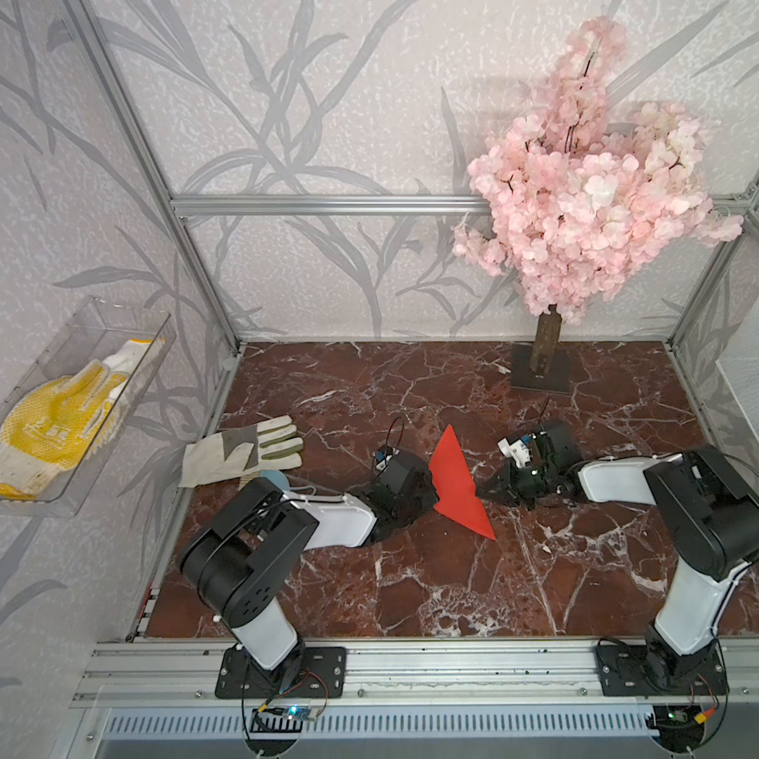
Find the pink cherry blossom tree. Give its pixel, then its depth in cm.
(583, 201), 61.0 cm
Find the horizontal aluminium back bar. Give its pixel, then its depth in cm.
(187, 206), 95.4 cm
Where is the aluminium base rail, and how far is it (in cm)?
(118, 674), 76.9 cm
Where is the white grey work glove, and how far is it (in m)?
(273, 444), 1.019 m
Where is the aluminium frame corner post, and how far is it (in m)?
(89, 11), 0.718 m
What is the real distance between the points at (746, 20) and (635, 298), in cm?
57.7
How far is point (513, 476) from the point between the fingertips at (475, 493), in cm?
10.3
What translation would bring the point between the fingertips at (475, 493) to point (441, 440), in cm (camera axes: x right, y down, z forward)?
-6.8, -9.2, 10.4
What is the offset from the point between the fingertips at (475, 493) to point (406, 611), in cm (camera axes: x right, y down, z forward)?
-13.2, 17.9, -11.1
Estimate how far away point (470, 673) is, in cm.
76.6
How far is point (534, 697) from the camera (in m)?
0.738
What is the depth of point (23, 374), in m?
0.648
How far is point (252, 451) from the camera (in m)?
1.008
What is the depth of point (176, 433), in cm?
102.4
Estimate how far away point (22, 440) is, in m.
0.618
